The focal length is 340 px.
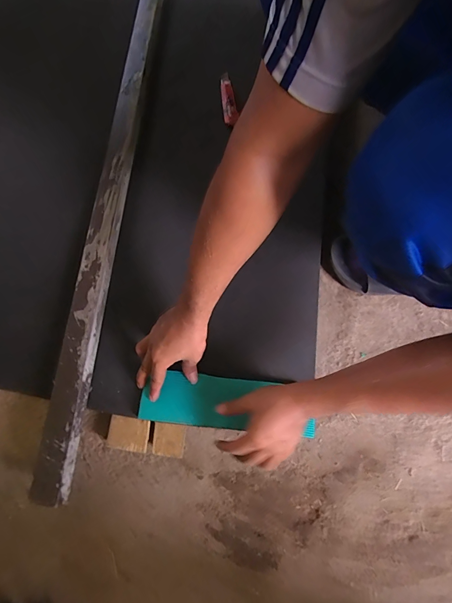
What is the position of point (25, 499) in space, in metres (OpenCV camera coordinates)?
(-0.337, 0.334, 0.563)

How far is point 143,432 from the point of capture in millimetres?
563

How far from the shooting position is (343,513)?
534 mm

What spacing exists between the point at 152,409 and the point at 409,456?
0.427 m

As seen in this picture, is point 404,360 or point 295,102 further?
point 404,360

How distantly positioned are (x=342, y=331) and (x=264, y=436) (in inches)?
10.36

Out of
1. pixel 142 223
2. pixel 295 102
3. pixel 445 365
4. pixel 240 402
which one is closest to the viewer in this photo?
pixel 295 102

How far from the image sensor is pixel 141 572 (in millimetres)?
524

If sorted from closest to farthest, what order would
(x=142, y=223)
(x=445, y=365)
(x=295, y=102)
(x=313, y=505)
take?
(x=295, y=102) → (x=445, y=365) → (x=313, y=505) → (x=142, y=223)

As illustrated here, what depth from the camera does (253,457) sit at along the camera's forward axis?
1.594 ft

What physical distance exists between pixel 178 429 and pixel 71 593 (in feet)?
0.935

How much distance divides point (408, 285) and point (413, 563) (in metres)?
0.456

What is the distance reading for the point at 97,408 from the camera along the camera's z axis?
1.886 feet

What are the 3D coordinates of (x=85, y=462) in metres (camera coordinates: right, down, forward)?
(-0.241, 0.276, 0.575)

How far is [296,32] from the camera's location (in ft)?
0.837

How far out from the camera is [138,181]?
0.707 meters

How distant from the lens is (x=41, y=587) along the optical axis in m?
0.517

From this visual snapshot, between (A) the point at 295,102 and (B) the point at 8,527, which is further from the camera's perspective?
(B) the point at 8,527

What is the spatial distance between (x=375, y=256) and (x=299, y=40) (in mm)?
199

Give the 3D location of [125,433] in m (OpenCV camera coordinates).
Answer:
(-0.169, 0.220, 0.560)

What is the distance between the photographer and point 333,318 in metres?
0.631

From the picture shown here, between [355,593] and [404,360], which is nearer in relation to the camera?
[404,360]

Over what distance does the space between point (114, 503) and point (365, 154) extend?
0.613 metres
